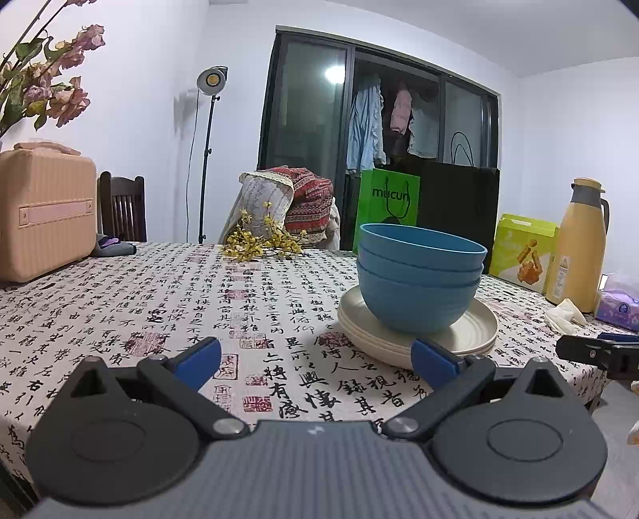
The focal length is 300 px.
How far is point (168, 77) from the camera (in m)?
1.372
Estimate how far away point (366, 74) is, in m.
2.679
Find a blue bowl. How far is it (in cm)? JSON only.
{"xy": [411, 246], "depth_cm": 26.7}
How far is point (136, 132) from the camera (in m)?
1.135
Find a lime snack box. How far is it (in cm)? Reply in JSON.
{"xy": [524, 242], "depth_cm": 71.1}
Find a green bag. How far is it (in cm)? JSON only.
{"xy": [389, 195], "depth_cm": 88.3}
